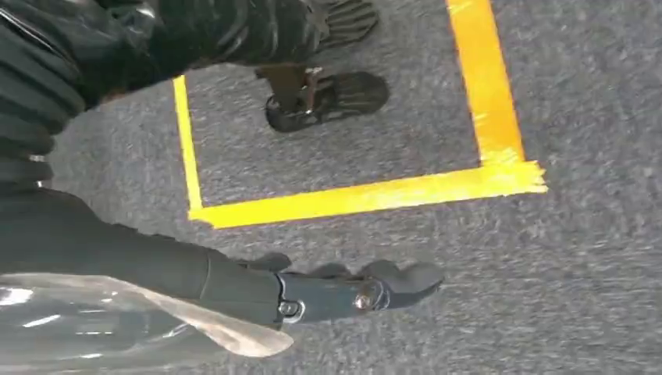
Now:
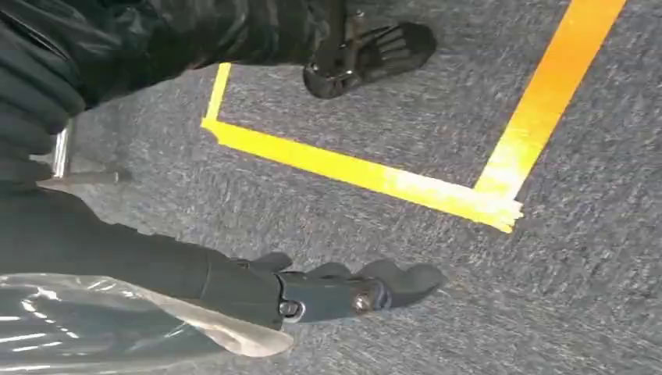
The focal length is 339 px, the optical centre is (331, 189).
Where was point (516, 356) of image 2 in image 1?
out of view
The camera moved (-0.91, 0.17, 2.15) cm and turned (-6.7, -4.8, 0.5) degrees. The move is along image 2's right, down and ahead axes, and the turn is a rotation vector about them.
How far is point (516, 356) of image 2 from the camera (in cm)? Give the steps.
Same point in image 1: out of view, so can't triangulate
Estimated depth ≈ 68.1 cm
